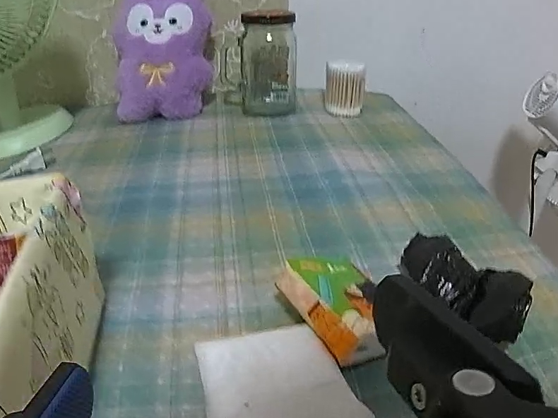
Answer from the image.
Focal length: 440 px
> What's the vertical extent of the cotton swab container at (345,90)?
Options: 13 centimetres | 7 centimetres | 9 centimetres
7 centimetres
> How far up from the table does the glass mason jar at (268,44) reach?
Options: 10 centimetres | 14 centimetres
14 centimetres
